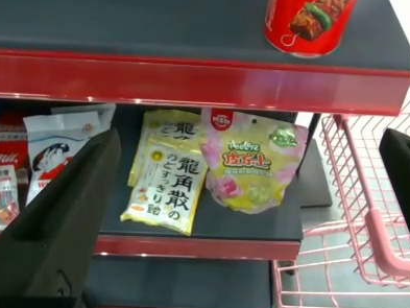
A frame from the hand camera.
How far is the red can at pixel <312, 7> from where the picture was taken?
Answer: About 23.6 centimetres.
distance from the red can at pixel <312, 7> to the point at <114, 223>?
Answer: About 52.6 centimetres.
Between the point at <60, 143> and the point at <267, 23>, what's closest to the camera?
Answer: The point at <267, 23>.
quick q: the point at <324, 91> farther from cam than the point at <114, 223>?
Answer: No.
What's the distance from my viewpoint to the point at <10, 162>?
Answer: About 66.1 centimetres.
